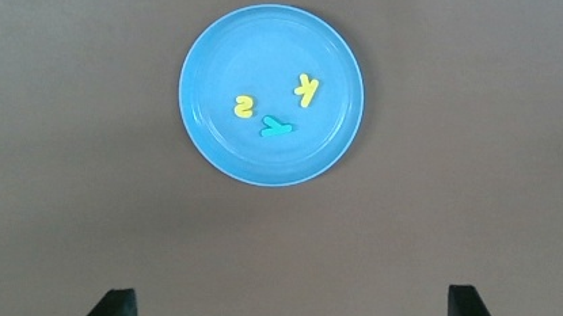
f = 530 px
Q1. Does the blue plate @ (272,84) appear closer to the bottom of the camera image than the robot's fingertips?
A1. no

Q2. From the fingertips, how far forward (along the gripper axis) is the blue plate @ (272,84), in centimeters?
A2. 41.8 cm

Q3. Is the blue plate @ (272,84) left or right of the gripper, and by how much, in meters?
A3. 0.052 m left

